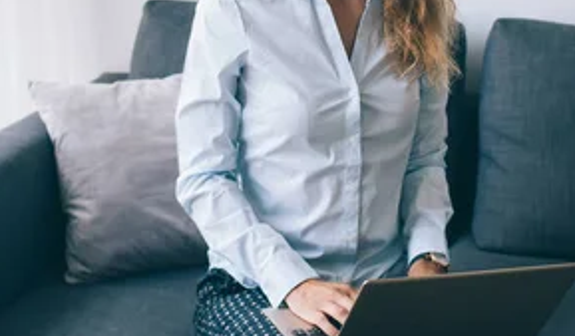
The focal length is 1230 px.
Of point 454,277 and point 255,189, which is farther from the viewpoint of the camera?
point 255,189

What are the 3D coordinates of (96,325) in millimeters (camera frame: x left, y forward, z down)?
(311, 2036, 256)

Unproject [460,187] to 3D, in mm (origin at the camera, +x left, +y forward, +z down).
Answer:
(-351, 2500, 40)

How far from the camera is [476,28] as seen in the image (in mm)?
2655

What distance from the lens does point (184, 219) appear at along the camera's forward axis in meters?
2.21

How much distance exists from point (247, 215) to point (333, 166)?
165 millimetres

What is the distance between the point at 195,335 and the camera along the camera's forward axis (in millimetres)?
1906

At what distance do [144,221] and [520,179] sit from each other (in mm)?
713

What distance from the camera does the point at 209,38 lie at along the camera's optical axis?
1.88m

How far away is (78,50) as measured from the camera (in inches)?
109

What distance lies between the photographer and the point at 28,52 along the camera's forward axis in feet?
8.35

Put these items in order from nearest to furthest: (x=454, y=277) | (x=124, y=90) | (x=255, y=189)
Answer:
(x=454, y=277), (x=255, y=189), (x=124, y=90)

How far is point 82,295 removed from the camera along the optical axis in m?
2.16

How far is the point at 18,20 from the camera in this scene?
250cm

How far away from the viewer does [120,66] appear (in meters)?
2.88

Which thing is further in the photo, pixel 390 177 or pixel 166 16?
pixel 166 16

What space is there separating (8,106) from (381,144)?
2.94 feet

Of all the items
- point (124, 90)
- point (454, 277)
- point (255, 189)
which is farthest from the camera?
point (124, 90)

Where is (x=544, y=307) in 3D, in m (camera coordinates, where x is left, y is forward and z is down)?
(-0.34, 1.65, 0.19)

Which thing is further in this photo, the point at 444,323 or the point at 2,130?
the point at 2,130

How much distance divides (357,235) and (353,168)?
0.11 m

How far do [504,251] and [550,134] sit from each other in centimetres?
24

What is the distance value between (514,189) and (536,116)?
5.8 inches
